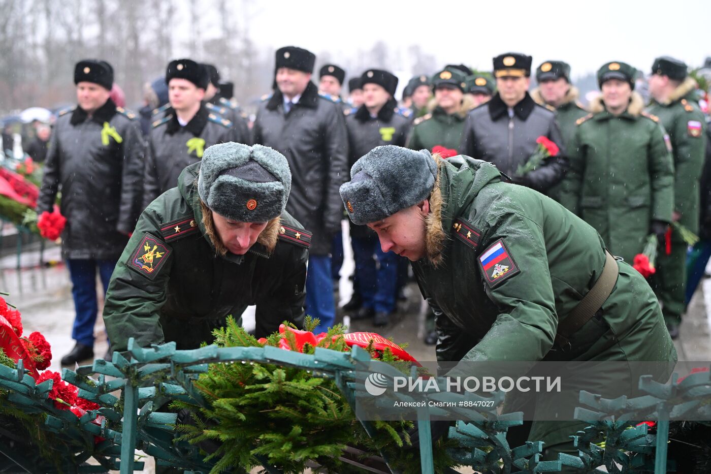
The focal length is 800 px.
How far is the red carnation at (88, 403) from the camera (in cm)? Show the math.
Edges: (75, 399), (99, 408)
Real size: about 8.5 cm
Size in the image = sqrt((99 - 75)^2 + (408 - 399)^2) = 26 px
Depth = focal length * real size / size in the image = 800 * 8.5 / 26 = 261.5 cm
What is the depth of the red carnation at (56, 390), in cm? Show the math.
Edges: (39, 375), (75, 403)
Real size: about 14.5 cm
Size in the image = sqrt((75 - 39)^2 + (403 - 375)^2) = 46 px
Depth = focal length * real size / size in the image = 800 * 14.5 / 46 = 252.2 cm
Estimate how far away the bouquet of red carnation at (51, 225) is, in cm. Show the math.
Edges: (43, 212), (59, 238)
Real size: about 24.5 cm
Size in the image = sqrt((59 - 43)^2 + (238 - 212)^2) = 31 px
Depth = focal length * real size / size in the image = 800 * 24.5 / 31 = 632.3 cm
